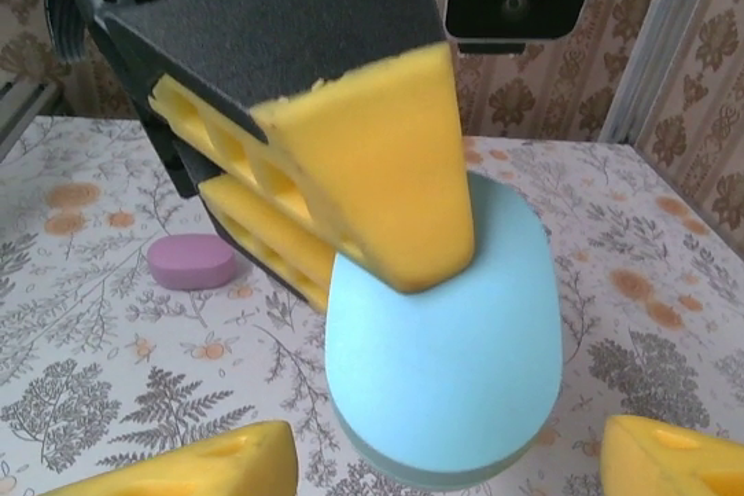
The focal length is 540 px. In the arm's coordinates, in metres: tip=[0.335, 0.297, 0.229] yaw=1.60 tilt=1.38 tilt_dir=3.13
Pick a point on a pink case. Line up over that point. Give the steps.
Pink case: pixel (194, 261)
Spot straight below the gripper: (450, 444)
Offset right in the picture ≈ -0.143 m
Offset up in the picture ≈ 0.248 m
Picture right, in the arm's axes = (cos(yaw), sin(yaw)) = (cos(1.60), sin(1.60)) = (-0.029, 1.000)
Picture up, in the arm's axes = (-sin(yaw), cos(yaw)) = (-1.000, -0.029)
Move = offset right * picture right + offset up * picture up = -0.143 * (-0.029, 1.000) + 0.248 * (-1.000, -0.029) = (-0.244, -0.150) m
New position = tip + move = (0.335, 0.297) + (-0.244, -0.150) = (0.091, 0.147) m
Length of the move = sqrt((-0.244)^2 + (-0.150)^2) = 0.286 m
Already lined up (within 0.02 m)? 0.286 >= 0.02, so no
